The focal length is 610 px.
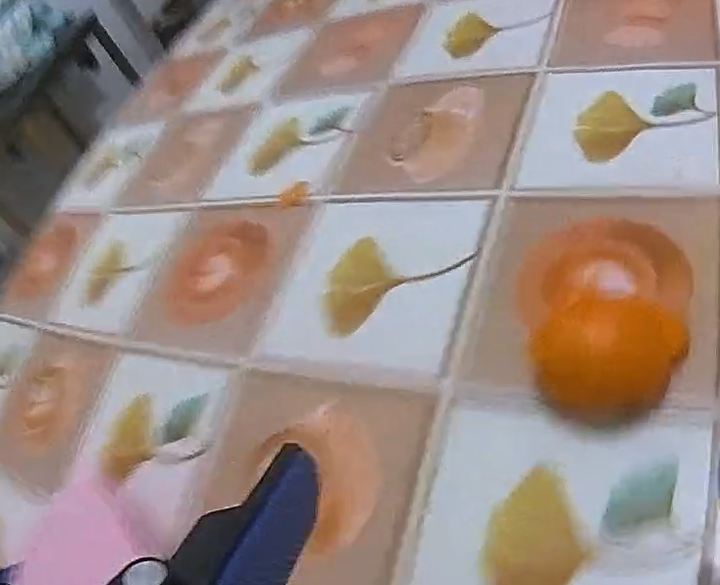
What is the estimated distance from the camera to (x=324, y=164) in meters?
0.315

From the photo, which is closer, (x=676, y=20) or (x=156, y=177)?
(x=676, y=20)

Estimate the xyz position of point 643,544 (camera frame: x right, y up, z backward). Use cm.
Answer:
(7.7, -7.2, -14.7)

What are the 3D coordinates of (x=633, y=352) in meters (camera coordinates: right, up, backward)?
(0.079, -0.018, -0.163)

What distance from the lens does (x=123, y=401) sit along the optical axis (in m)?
0.278

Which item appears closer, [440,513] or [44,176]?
[440,513]

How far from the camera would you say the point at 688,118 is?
22.9 centimetres

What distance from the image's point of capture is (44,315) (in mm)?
367

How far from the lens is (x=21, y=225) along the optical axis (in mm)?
1558

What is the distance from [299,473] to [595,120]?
0.217 metres

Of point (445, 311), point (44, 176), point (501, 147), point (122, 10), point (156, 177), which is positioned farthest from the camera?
point (44, 176)

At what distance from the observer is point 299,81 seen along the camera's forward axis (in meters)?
0.390

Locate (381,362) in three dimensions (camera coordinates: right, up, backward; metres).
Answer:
(0.008, -0.026, -0.224)

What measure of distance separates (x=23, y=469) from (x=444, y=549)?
0.814 ft

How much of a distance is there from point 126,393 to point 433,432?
0.163 metres

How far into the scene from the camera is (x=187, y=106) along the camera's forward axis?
0.451 metres

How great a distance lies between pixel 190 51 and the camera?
1.755 feet

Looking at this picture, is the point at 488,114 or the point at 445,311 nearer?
the point at 445,311

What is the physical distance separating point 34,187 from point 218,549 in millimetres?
1815

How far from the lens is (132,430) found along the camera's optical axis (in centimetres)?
26.4

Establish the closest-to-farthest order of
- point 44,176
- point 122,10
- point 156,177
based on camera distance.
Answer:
point 156,177 → point 122,10 → point 44,176

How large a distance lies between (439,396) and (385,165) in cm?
13.2

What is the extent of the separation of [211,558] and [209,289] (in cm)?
22.4
